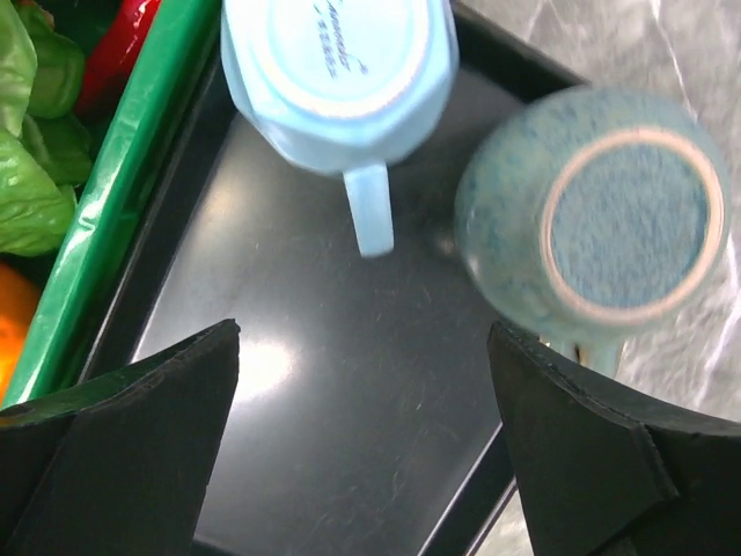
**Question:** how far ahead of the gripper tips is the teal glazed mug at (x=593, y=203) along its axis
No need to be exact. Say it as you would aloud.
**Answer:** forty-three millimetres

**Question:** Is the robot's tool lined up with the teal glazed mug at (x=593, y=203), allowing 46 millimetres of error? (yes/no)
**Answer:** no

